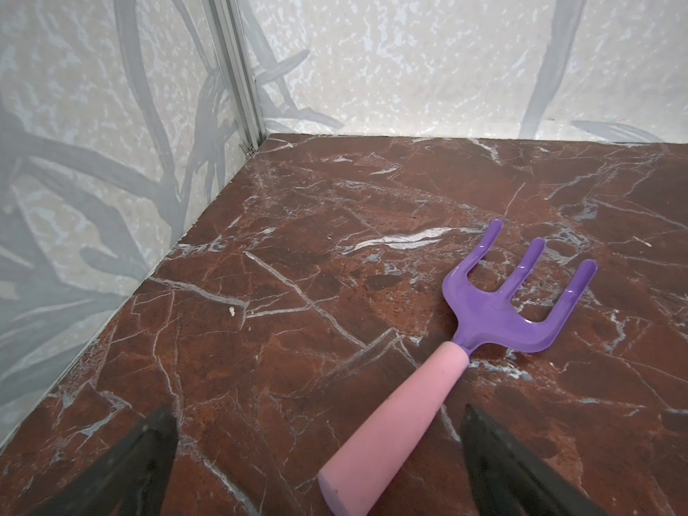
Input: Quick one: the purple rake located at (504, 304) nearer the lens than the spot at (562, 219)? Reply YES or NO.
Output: YES
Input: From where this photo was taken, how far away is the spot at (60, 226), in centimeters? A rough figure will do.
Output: The depth is 23 cm.
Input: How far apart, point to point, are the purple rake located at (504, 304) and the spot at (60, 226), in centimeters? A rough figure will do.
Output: About 36 cm apart.
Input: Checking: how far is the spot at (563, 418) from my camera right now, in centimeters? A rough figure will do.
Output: 17 cm or so.
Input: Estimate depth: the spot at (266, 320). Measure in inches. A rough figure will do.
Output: It's about 8 in away.
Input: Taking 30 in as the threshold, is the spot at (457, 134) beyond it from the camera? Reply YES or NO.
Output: NO
